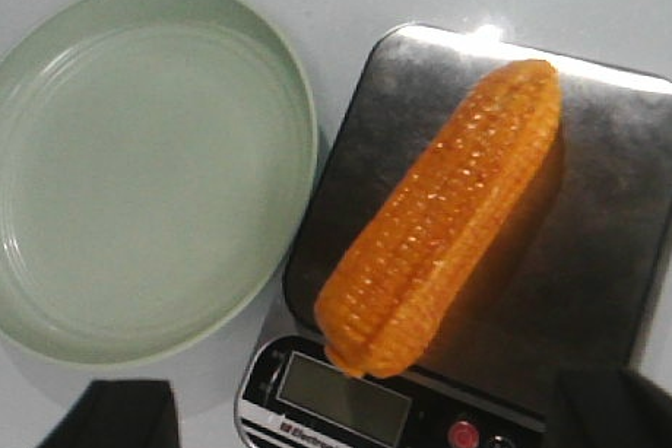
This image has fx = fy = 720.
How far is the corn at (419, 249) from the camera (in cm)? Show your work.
Real span ~ 13.5 cm
Edge pixels: (340, 368), (545, 61)
Apparent span = sqrt((545 - 340)**2 + (368 - 61)**2) = 369 px
Distance = focal length * real span / apparent span = 720 * 13.5 / 369 = 26.3 cm
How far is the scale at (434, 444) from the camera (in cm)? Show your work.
Real span ~ 14.0 cm
Edge pixels: (295, 240), (640, 342)
Apparent span = sqrt((640 - 295)**2 + (342 - 240)**2) = 360 px
Distance = focal length * real span / apparent span = 720 * 14.0 / 360 = 28.0 cm
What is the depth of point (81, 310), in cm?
35.3
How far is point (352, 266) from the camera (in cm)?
25.5
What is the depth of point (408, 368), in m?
0.290
